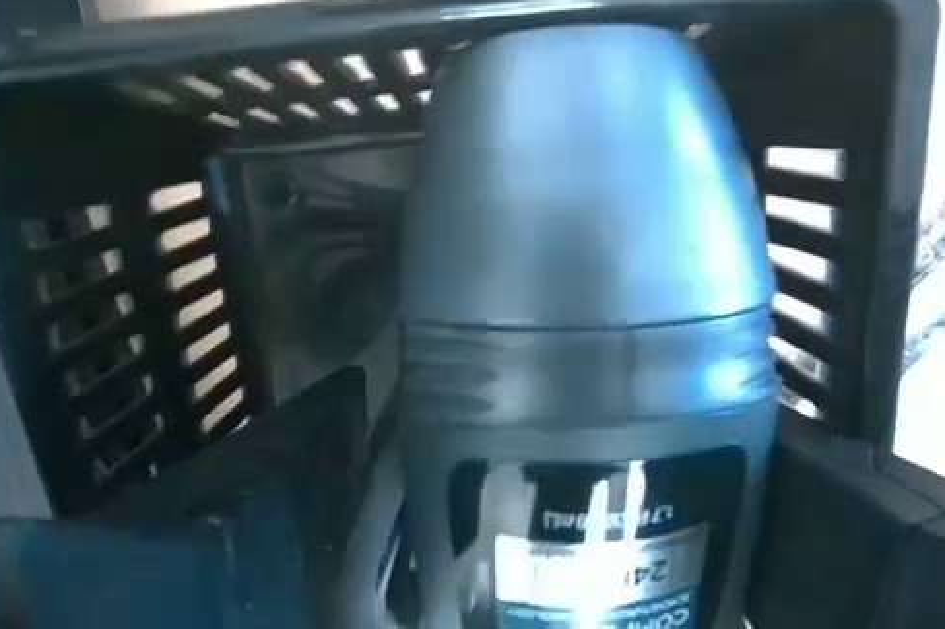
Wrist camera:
In this image, how far are the gripper's fingertips from the dark roll-on bottle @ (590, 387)? No need to be exact. -> about 4 cm
Say how far the tool tip is from the rounded grey cap. No need to be exact. -> about 5 cm
